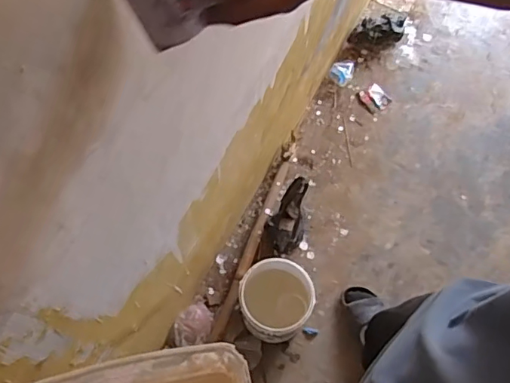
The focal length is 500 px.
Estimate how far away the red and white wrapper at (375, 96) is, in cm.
166.6
